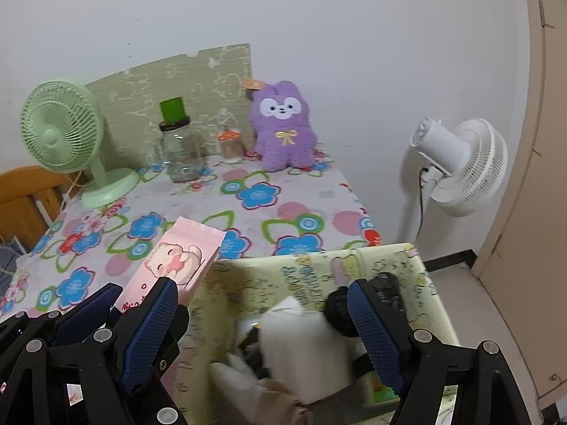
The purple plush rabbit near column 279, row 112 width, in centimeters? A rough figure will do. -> About 12 centimeters.
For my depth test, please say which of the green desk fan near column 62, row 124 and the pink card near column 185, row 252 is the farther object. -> The green desk fan.
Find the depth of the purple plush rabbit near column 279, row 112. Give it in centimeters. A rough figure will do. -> About 54 centimeters.
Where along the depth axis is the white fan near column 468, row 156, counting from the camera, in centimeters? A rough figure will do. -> About 50 centimeters.
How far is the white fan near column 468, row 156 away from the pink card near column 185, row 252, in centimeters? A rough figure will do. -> About 69 centimeters.
